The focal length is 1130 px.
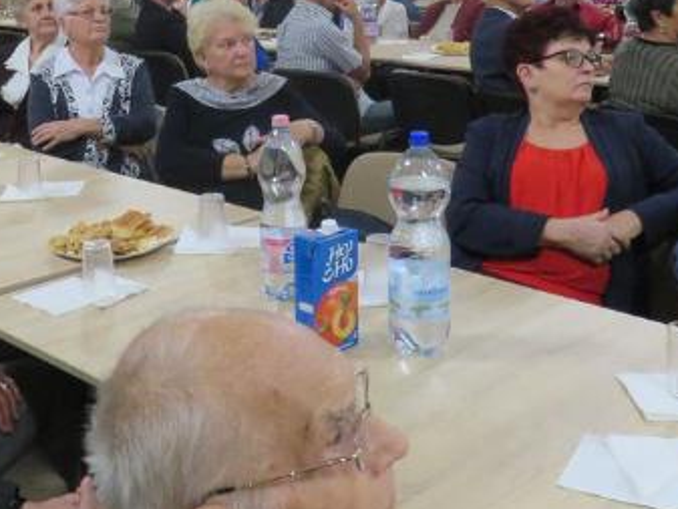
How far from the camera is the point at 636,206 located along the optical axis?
9.04 feet

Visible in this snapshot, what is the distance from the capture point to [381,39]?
738 centimetres

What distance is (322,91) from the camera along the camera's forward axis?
4.74 meters

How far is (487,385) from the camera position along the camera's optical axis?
1.84 meters

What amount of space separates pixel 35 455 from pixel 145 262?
49 cm

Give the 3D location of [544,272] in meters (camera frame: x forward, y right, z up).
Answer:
(2.79, 0.50, -0.04)

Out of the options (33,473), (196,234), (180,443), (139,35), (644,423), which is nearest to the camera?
(180,443)

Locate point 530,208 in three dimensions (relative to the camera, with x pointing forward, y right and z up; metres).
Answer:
(2.81, 0.47, 0.11)

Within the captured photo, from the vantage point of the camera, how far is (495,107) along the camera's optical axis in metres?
4.91

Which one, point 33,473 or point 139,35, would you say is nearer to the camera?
point 33,473

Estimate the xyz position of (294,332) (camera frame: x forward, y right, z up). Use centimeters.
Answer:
(104, -4, -7)

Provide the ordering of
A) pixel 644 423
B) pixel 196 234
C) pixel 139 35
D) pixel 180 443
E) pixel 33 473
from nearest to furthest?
1. pixel 180 443
2. pixel 644 423
3. pixel 33 473
4. pixel 196 234
5. pixel 139 35

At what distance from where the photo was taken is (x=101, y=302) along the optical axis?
225cm

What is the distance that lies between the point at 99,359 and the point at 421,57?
446 centimetres

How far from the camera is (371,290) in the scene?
2.26 metres

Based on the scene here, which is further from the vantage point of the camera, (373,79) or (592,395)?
(373,79)

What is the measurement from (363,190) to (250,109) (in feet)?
2.16

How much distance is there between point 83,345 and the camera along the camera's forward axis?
2.04m

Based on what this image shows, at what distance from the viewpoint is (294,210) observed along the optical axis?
8.60 ft

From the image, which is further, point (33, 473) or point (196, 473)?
point (33, 473)

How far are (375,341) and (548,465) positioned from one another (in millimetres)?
543

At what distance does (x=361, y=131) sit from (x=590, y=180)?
2502 millimetres

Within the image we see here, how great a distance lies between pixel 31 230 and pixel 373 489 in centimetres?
197
